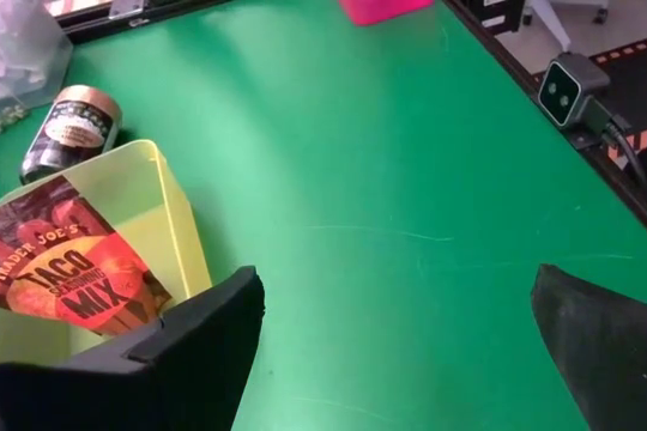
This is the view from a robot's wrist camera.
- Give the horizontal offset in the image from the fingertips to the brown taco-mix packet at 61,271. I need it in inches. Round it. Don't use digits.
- left: eight inches
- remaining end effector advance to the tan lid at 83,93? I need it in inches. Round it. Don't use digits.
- twelve inches
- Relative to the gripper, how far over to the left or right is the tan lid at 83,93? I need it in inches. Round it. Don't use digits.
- left: twelve inches
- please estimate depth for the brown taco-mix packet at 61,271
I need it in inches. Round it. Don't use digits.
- nine inches
